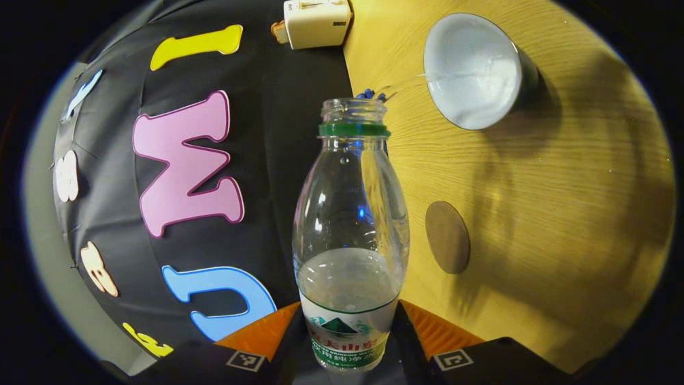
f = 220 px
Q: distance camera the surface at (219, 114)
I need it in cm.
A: 44.7 centimetres
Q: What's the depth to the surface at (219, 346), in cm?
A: 6.4 centimetres
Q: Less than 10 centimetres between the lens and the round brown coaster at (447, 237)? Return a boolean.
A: false
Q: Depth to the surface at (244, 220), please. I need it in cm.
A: 48.5 centimetres
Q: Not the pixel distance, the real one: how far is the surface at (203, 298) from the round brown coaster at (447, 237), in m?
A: 0.631 metres
